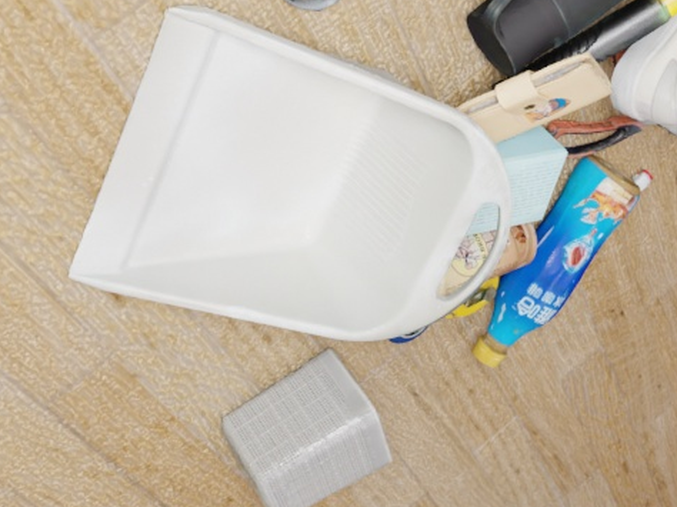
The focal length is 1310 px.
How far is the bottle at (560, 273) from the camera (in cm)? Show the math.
Opposite edges: (611, 172), (480, 362)
True span ≈ 21.4 cm
Span in the image = sqrt((611 - 480)^2 + (362 - 172)^2) = 231 px
Distance = focal length * true span / span in the image = 1310 * 21.4 / 231 = 121.4 cm
